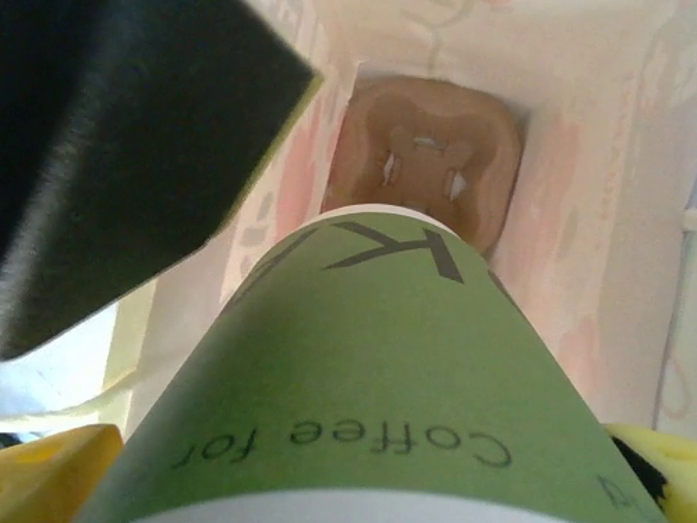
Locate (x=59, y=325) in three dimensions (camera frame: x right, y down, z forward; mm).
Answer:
(-41, 9, 77)

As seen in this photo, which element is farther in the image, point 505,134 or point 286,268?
point 505,134

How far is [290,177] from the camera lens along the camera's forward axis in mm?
235

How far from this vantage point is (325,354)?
66 millimetres

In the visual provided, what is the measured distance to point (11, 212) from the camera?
60mm

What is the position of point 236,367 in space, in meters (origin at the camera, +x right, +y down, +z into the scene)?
(-0.014, 0.013, 0.068)

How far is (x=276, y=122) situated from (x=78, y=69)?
0.100 ft

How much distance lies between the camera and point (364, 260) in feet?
0.281

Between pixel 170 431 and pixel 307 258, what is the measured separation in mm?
37

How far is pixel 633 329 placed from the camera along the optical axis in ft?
0.461

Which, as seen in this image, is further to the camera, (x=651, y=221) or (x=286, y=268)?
(x=651, y=221)

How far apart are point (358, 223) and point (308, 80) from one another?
0.032 metres

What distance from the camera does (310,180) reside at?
0.280m

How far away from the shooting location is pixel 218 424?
0.194 ft

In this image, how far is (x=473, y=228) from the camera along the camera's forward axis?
33.9 cm

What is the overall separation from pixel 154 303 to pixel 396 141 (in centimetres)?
26.5

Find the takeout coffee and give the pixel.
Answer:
(382, 426)

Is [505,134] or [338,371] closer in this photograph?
[338,371]
